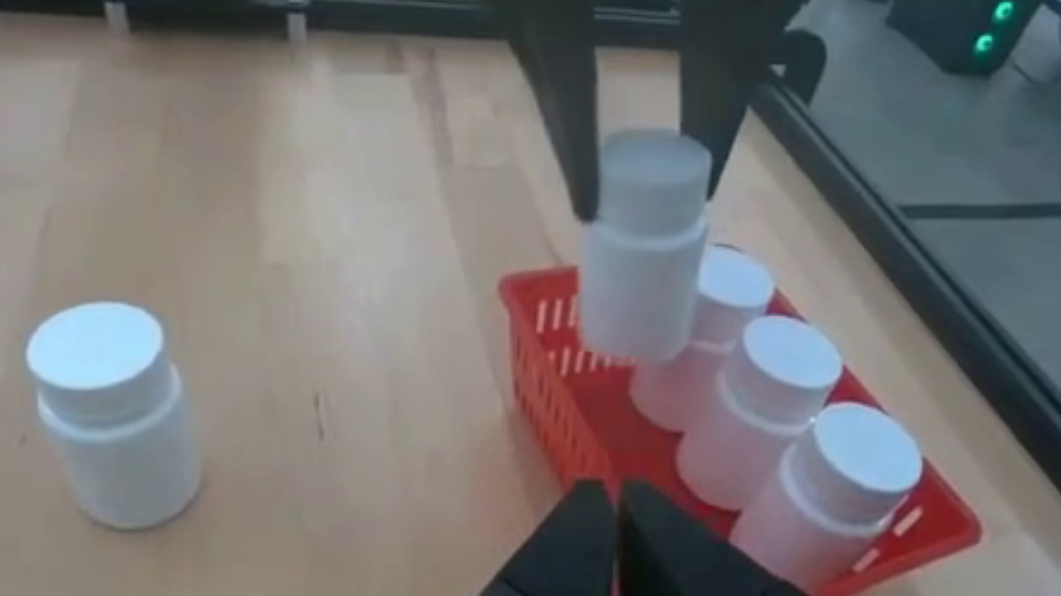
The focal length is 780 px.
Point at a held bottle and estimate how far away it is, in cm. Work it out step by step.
Position in the image: (645, 254)
Edge pixels: (624, 358), (662, 129)
Span in the image = sqrt((662 - 624)**2 + (358 - 129)**2) = 232 px
Real span ~ 7.7 cm
Depth = focal length * real span / span in the image = 780 * 7.7 / 232 = 25.9 cm
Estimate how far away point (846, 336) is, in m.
0.396
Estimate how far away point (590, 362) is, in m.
0.339
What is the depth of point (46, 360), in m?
0.215
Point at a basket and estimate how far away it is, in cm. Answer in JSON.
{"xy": [549, 386], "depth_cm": 28.4}
